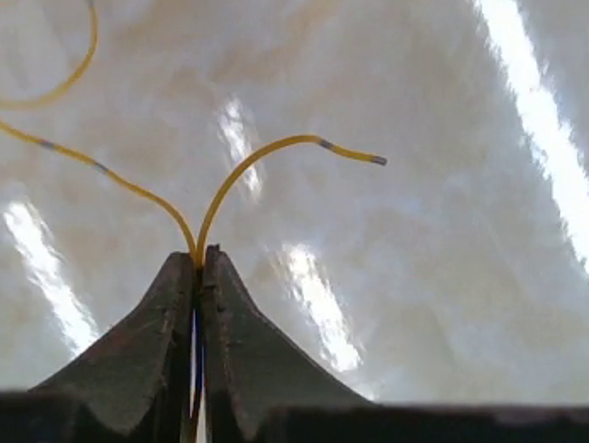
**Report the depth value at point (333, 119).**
8.4 in

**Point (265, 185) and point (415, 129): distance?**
2.0 in

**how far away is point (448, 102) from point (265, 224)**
2.8 in

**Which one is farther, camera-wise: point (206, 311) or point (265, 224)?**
point (265, 224)

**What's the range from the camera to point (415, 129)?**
8.3 in

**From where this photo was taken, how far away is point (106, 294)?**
9.3 in

